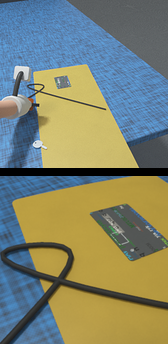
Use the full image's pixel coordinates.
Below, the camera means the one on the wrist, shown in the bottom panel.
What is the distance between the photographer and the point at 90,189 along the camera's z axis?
30.2 centimetres

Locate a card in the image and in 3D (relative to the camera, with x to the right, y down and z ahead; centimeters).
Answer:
[130,231], at (5.0, -2.9, 23.5)

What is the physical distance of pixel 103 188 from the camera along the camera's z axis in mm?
303

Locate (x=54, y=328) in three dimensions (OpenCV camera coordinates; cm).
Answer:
(-2.1, 5.0, 15.9)

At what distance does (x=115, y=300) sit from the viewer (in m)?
0.176

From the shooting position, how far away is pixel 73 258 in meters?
0.207

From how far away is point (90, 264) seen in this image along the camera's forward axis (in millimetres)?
203

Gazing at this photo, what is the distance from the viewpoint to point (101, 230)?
23.8 cm

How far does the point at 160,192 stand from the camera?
302 millimetres

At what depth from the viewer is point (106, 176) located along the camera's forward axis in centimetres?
33.5
